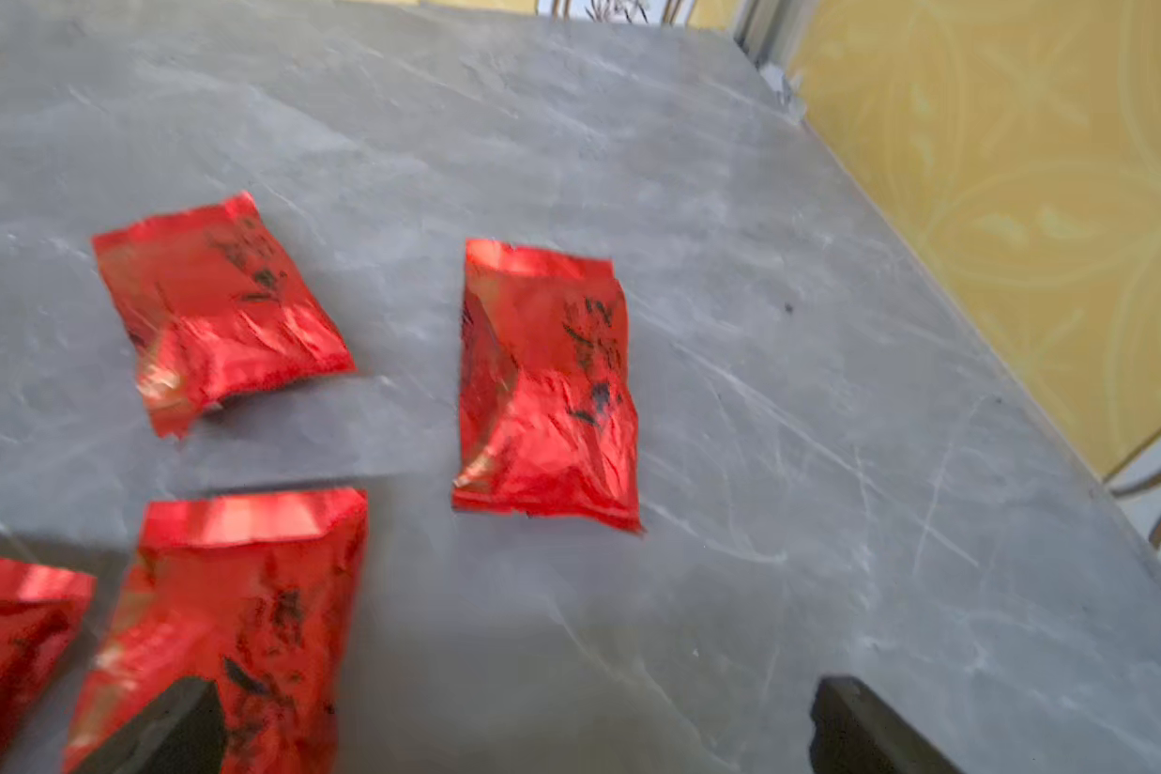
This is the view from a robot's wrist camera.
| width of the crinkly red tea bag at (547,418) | 52 millimeters |
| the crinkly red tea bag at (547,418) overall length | 86 millimeters |
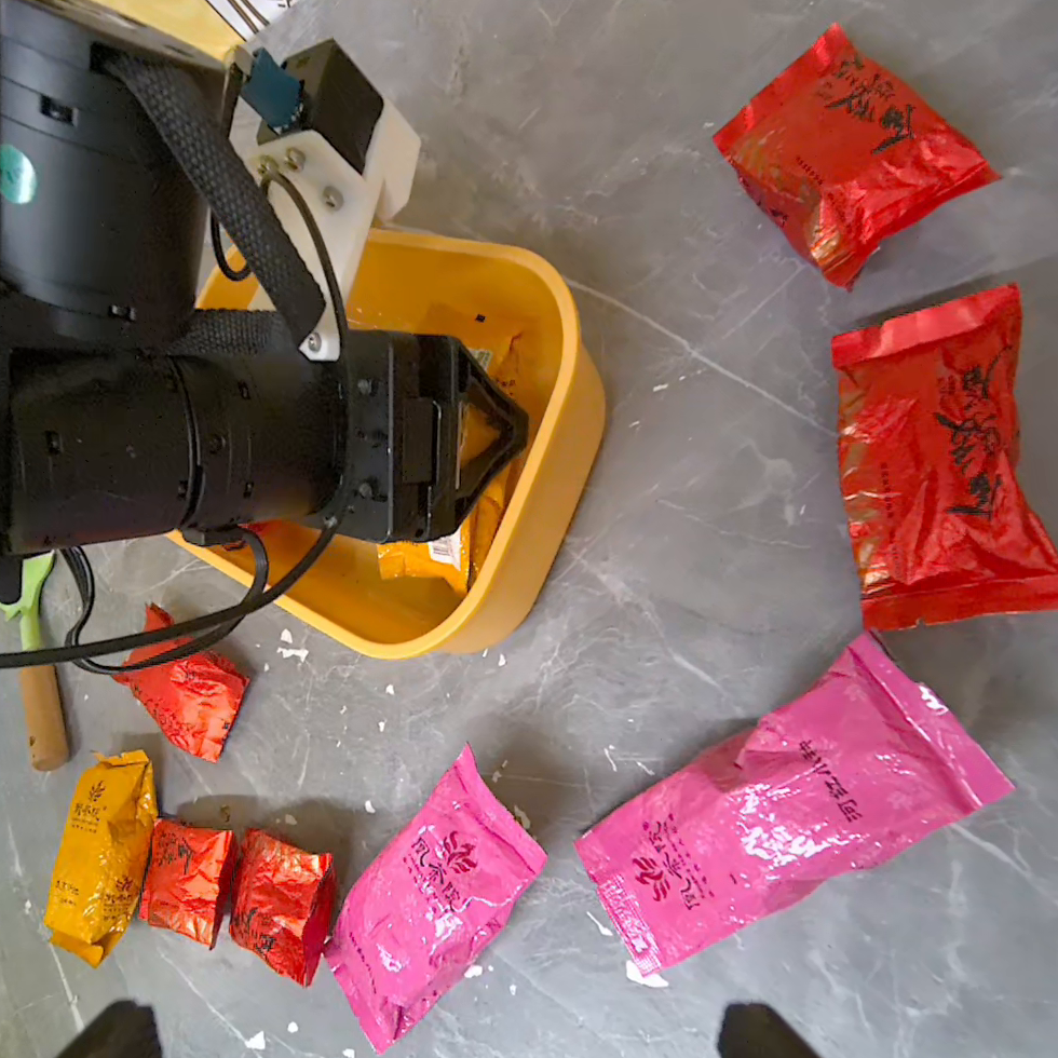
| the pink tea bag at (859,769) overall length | 134 millimeters |
